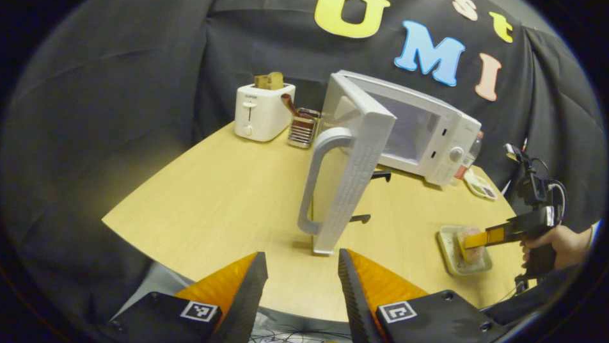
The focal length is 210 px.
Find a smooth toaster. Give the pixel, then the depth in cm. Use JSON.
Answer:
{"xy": [263, 110], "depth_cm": 54.2}

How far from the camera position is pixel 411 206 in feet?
1.541

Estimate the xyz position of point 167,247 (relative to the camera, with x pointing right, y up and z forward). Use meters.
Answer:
(-0.228, -0.146, 0.263)

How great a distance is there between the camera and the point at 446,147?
0.479 metres

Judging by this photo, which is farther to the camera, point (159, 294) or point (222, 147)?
point (222, 147)

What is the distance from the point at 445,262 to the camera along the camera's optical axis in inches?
12.61

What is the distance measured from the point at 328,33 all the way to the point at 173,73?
704 millimetres

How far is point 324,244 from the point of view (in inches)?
11.59

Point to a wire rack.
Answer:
(303, 127)

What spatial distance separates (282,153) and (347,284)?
50.7 centimetres

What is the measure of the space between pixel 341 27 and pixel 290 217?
3.015 ft

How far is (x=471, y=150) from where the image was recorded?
1.688 feet

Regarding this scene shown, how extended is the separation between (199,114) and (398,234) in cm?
103.0

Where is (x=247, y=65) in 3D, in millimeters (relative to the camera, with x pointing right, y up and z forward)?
(-264, 555, 800)

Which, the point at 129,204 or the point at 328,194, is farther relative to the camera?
the point at 129,204

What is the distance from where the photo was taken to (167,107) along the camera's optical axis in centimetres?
66.7

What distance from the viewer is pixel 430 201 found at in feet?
1.642

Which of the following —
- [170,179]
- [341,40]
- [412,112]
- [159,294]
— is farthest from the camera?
[341,40]

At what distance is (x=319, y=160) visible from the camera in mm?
214
